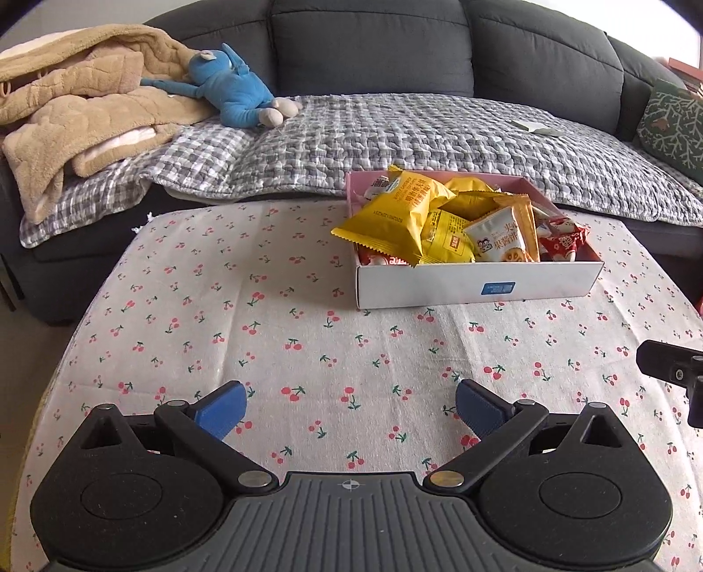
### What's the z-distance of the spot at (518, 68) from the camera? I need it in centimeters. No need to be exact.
69 cm

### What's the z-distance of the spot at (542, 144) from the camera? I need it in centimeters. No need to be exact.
44 cm

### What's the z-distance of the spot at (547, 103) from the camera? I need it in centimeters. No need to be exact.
73 cm

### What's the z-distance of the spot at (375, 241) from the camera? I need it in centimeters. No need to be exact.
26 cm

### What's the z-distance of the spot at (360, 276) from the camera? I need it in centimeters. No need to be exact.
26 cm

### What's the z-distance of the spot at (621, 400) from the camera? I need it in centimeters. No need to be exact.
20 cm

